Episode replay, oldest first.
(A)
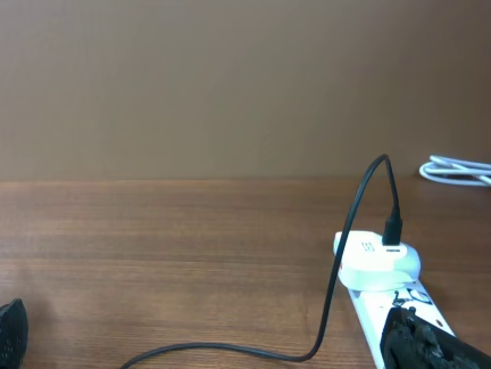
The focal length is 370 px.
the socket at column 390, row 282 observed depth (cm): 34.2
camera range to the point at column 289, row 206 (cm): 55.3
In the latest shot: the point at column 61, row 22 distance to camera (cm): 52.5
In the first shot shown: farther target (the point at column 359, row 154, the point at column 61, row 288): point at column 359, row 154
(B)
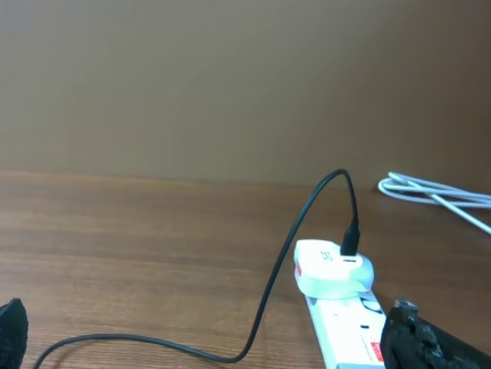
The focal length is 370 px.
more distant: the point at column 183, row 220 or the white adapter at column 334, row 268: point at column 183, row 220
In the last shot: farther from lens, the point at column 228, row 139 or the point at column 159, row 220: point at column 228, row 139
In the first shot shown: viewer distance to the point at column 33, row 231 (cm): 47.5
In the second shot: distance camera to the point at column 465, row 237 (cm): 55.6
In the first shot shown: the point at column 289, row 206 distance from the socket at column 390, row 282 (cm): 22.8
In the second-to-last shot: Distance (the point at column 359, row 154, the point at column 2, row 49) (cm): 60.0
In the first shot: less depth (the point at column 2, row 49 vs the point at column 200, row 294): point at column 200, row 294
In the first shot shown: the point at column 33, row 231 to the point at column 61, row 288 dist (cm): 14.5
